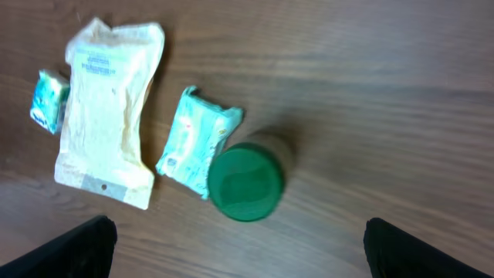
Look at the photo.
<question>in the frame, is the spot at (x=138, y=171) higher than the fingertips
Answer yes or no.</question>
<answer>Yes.</answer>
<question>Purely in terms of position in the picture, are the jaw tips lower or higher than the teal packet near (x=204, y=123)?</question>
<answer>The jaw tips are lower in the picture.</answer>
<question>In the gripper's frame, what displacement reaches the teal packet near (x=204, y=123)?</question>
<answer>The gripper should go 44 mm to the left, 26 mm down and 178 mm forward.</answer>
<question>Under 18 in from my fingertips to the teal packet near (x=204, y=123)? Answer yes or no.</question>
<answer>Yes.</answer>
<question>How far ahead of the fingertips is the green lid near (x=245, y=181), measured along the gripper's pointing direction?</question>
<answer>101 mm ahead.</answer>
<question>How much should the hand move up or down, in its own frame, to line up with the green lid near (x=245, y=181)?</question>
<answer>In the gripper's frame, the vertical correction needed to align with the green lid near (x=245, y=181) is 47 mm down.</answer>
